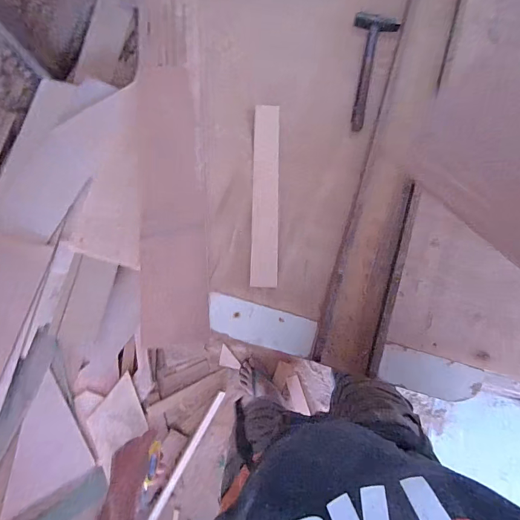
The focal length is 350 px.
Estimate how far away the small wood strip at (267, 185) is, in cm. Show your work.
Edge pixels: (268, 105), (263, 288)
True size across the view ≈ 37.2 cm
Size in pixels = √((268 − 263)² + (288 − 105)²) = 183 px
Distance = focal length × true size ÷ size in pixels = 350 × 37.2 ÷ 183 = 71.1 cm
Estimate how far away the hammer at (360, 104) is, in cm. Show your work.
Edge pixels: (393, 18), (351, 131)
True size across the view ≈ 26.4 cm
Size in pixels = √((393 − 351)² + (131 − 18)²) = 121 px
Distance = focal length × true size ÷ size in pixels = 350 × 26.4 ÷ 121 = 76.4 cm
